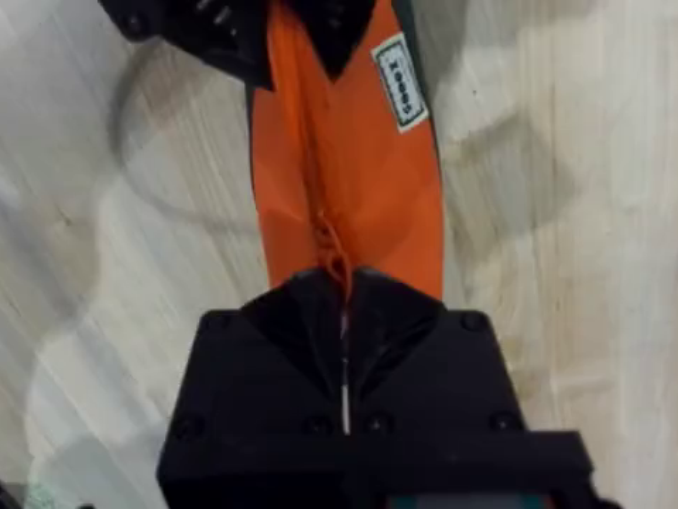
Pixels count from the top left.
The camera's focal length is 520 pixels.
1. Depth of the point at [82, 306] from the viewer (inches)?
13 inches
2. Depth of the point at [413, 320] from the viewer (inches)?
7 inches
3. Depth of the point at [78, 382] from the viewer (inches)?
14 inches
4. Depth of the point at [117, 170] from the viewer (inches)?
11 inches
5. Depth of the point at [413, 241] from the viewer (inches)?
8 inches
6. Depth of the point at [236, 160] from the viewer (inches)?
11 inches
